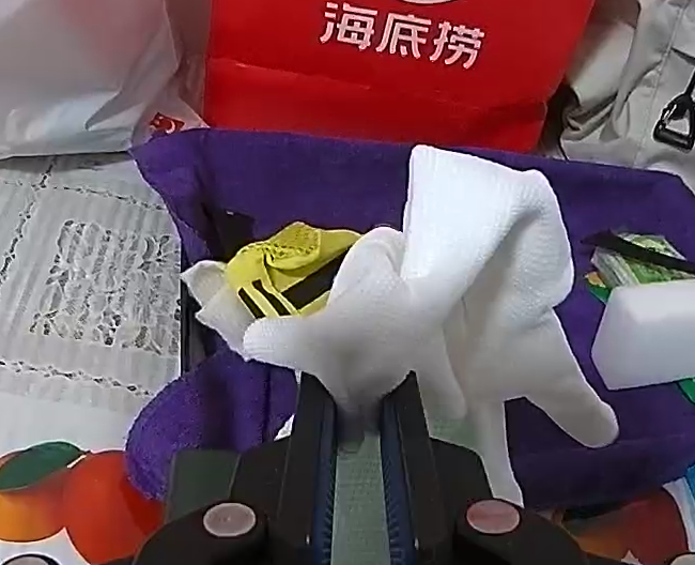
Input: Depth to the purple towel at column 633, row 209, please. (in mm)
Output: The purple towel at column 633, row 209 sits about 418 mm away.
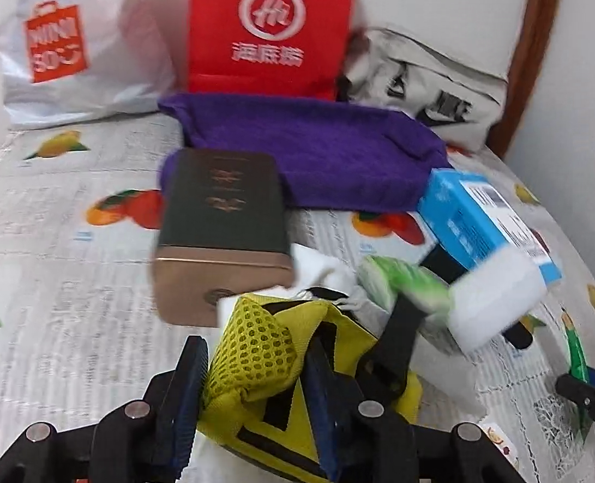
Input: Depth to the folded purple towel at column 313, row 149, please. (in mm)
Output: The folded purple towel at column 313, row 149 sits about 406 mm away.
